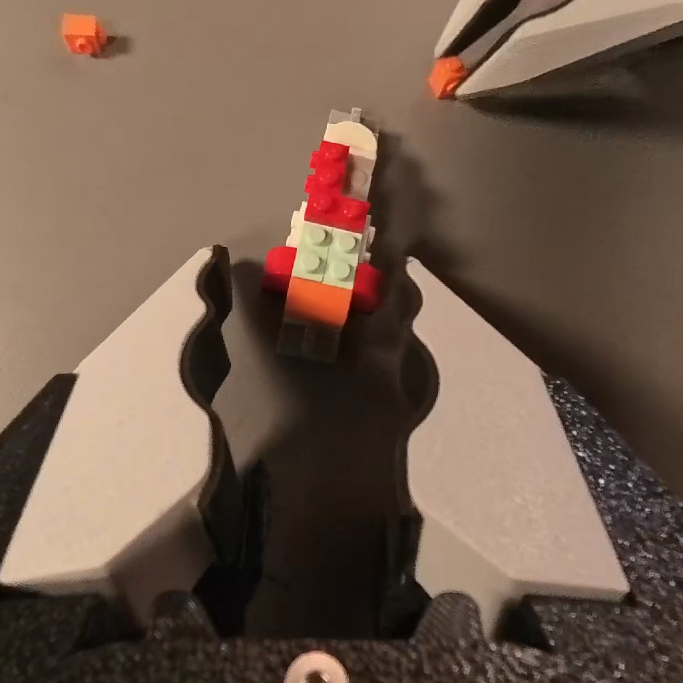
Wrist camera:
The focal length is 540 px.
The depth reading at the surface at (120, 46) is 7 inches.
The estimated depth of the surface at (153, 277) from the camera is 6 inches.
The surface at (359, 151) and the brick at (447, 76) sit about 2 inches from each other.
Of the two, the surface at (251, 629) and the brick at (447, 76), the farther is the brick at (447, 76).
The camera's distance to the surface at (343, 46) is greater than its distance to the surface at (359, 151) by 1 inch.
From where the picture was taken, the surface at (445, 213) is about 7 inches away.
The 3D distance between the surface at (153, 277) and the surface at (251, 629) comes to 4 inches.
